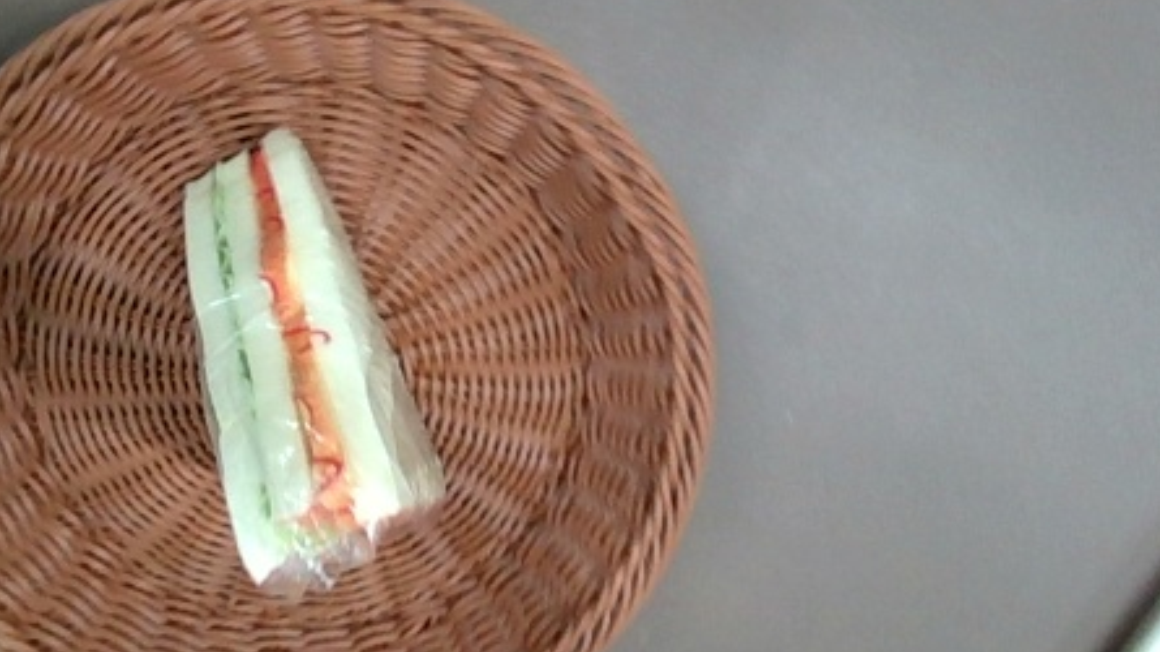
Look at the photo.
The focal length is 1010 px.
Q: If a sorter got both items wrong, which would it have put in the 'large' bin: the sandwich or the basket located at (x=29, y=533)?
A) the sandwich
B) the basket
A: A)
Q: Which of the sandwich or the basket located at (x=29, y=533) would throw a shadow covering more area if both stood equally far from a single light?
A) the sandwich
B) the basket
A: B)
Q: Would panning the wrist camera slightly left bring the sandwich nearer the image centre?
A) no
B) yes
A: B)
